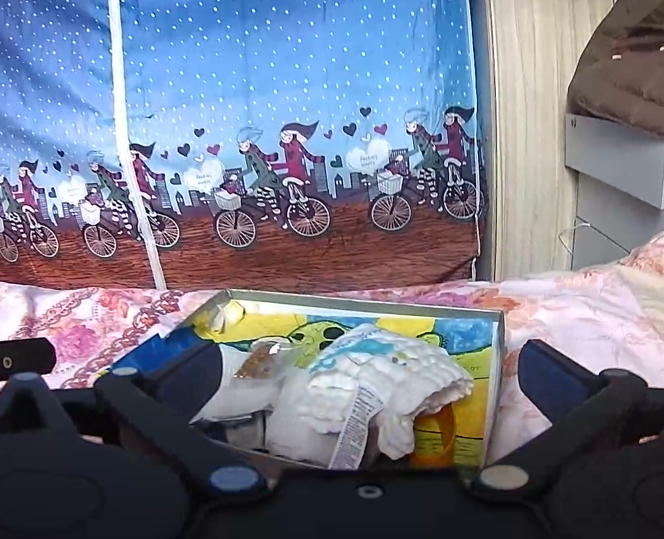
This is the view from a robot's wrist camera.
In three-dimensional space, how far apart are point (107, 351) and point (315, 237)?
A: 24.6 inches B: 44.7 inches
A
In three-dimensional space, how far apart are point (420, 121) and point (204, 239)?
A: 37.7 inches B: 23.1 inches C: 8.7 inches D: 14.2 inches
B
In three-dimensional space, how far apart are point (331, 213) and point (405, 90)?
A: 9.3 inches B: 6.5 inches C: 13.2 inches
C
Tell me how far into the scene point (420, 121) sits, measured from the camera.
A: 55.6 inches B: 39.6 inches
B
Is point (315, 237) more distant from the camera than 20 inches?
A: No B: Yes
B
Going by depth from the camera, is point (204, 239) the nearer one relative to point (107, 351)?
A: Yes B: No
B
